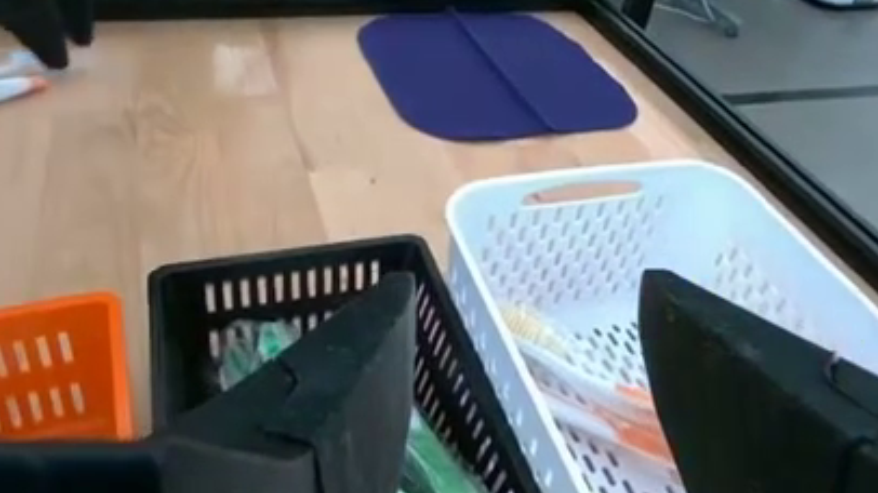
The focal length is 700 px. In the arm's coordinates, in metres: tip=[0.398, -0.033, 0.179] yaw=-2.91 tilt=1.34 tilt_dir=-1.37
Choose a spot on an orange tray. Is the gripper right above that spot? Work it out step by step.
Orange tray: pixel (9, 372)
Going straight down, the gripper lands: below the picture
Offset right in the picture ≈ -0.155 m
Offset up in the picture ≈ 0.085 m
Picture right, in the arm's axes = (cos(yaw), sin(yaw)) = (cos(-2.91), sin(-2.91)) = (-0.973, -0.230)
Picture up, in the arm's axes = (-sin(yaw), cos(yaw)) = (0.230, -0.973)
Move = offset right × picture right + offset up × picture up = -0.155 × (-0.973, -0.230) + 0.085 × (0.230, -0.973) = (0.170, -0.047) m
Target = tip + move = (0.398, -0.033) + (0.170, -0.047) = (0.568, -0.080) m
Length of the move = √(0.170² + (-0.047)²) = 0.176 m
Lined up (within 0.02 m)? 0.176 ≥ 0.02, so no
